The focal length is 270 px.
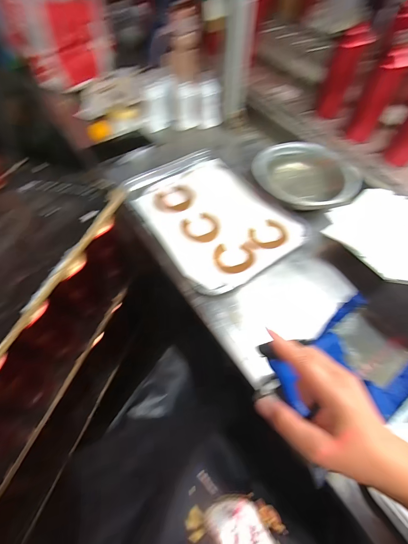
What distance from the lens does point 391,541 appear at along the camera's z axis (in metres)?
0.301

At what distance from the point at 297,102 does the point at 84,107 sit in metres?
0.634

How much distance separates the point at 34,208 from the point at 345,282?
560 millimetres

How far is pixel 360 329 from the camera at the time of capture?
423mm

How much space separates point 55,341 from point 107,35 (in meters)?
0.944

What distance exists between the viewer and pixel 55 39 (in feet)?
2.526

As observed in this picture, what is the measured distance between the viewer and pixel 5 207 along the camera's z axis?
0.509 m

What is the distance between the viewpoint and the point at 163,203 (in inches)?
22.58

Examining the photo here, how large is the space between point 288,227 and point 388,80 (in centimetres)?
41.5

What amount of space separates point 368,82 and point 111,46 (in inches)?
30.68

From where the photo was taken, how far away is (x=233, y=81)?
2.218ft

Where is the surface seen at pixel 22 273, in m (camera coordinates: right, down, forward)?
(-0.275, 0.002, 0.408)

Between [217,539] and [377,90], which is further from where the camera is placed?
[377,90]

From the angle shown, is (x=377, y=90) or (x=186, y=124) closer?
(x=377, y=90)

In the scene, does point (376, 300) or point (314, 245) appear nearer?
point (376, 300)

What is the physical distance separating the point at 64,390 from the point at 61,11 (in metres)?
0.990

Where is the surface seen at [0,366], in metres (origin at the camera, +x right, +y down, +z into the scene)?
(-0.285, 0.132, 0.377)

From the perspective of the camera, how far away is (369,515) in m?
0.315

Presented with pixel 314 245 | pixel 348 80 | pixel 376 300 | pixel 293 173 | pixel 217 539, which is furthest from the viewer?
pixel 348 80

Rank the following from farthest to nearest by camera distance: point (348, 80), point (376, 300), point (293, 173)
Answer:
point (348, 80), point (293, 173), point (376, 300)

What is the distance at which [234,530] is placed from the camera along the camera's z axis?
8.64 inches

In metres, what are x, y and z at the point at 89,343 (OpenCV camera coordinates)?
(-0.242, 0.151, 0.572)

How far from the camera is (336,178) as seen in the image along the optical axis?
57.4 centimetres
